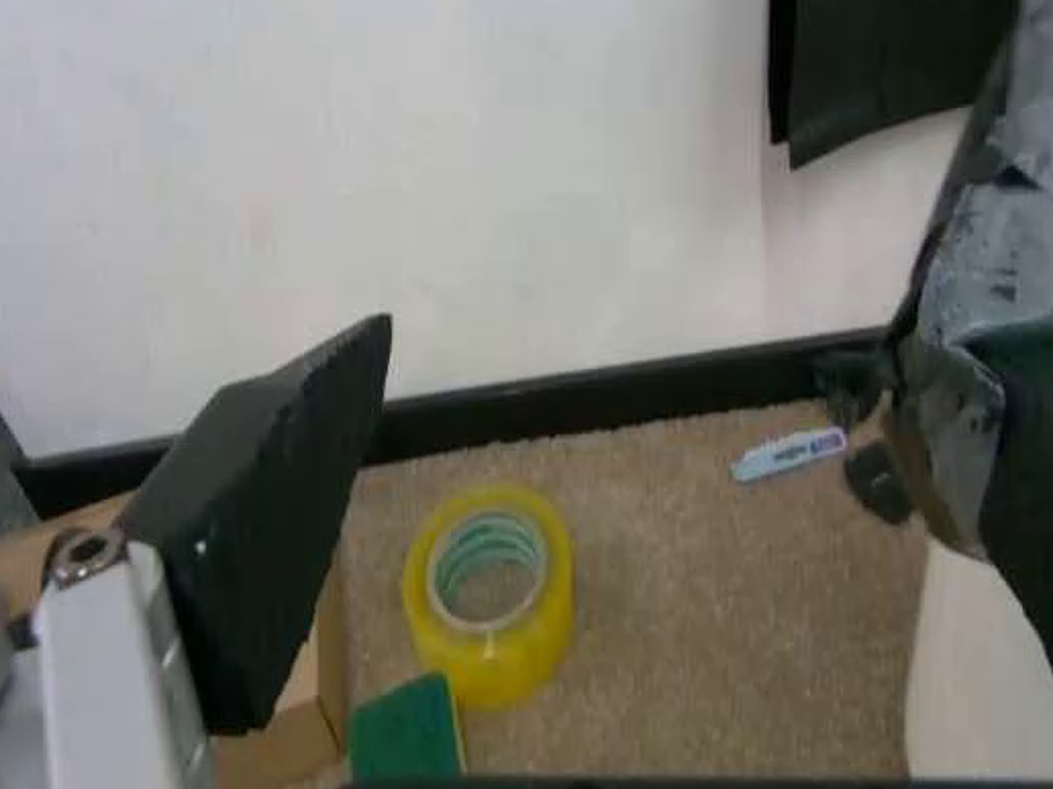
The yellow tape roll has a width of 11.9 cm.
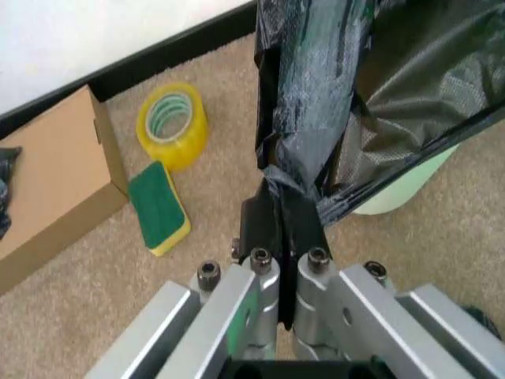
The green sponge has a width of 6.8 cm.
